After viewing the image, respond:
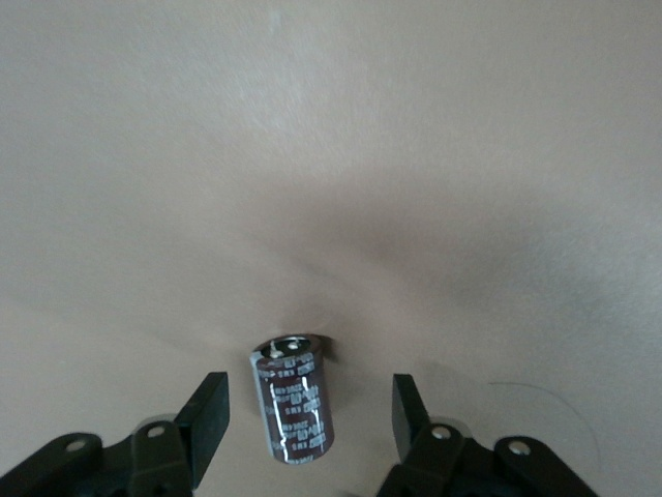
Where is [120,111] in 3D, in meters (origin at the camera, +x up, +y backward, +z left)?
(0.062, -0.175, 0.094)

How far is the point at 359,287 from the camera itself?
0.178 meters

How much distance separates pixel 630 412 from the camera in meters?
0.176

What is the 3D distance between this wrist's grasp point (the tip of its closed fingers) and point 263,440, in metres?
0.053

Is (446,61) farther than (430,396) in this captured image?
No

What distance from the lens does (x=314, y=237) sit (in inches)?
6.94

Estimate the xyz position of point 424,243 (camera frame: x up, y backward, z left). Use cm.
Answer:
(0.4, -17.2, -3.9)

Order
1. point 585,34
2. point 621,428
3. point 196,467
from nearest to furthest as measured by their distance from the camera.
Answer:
point 196,467, point 585,34, point 621,428

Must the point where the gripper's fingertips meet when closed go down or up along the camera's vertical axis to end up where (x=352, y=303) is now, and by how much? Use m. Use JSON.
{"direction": "up", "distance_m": 0.039}

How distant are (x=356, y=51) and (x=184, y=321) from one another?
0.467ft

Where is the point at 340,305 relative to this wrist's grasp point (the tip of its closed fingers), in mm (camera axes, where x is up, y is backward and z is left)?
(38, -17, -13)

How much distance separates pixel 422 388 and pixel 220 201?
0.125 m

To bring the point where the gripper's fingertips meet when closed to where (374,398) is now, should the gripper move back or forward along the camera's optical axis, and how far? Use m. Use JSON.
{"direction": "forward", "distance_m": 0.023}

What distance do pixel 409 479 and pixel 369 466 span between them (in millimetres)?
122

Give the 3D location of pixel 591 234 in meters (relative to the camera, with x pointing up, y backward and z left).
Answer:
(0.008, -0.164, -0.106)

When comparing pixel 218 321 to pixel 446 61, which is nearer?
pixel 446 61

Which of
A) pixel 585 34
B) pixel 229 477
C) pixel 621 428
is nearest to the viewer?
pixel 585 34

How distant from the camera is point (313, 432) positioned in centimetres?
16.6

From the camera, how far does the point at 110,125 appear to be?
17.7 centimetres

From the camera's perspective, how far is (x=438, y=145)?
0.164 metres

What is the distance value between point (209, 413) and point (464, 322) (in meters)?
0.111

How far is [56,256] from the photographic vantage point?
0.191m

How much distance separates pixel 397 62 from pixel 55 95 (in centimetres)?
15.1

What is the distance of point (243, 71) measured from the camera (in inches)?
6.55

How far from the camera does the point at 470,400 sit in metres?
0.183

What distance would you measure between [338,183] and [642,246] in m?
0.128

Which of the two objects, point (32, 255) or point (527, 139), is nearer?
point (527, 139)
